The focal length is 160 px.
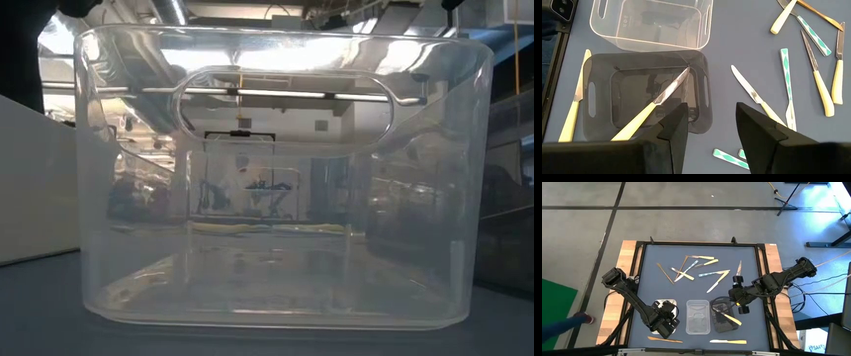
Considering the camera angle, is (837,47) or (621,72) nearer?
(621,72)

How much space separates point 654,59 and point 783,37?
311 mm

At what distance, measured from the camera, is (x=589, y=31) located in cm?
32.9

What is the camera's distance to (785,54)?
368 mm

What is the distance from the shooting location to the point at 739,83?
35.8 centimetres

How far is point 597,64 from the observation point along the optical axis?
0.306 meters

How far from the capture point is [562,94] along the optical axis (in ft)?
1.014

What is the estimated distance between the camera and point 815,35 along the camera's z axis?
1.266ft

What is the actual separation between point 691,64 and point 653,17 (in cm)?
14.0

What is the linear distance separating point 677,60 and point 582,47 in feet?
0.657

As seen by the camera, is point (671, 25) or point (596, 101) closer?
point (596, 101)

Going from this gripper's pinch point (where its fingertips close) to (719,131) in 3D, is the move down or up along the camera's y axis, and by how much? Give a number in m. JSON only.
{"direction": "down", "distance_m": 0.079}

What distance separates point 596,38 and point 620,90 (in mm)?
122

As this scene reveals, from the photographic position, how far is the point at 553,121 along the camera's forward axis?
0.992 ft

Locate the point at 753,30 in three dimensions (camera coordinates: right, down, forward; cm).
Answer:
(13.9, -13.3, 37.7)

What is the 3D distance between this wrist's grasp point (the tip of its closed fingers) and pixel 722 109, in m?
0.245

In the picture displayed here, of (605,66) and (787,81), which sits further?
(787,81)

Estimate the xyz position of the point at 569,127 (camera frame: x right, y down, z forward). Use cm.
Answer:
(-24.2, 7.8, 29.8)

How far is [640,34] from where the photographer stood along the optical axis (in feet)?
1.132

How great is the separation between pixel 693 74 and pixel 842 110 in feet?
1.227

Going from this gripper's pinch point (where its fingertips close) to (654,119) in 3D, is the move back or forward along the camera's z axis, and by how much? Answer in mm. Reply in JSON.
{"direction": "forward", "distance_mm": 212}

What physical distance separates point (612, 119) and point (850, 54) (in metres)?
0.585

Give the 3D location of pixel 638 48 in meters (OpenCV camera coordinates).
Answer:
(-0.115, -0.075, 0.315)

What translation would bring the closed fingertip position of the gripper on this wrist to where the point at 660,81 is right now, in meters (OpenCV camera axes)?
(-0.084, -0.030, 0.223)

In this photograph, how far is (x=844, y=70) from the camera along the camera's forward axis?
392 mm
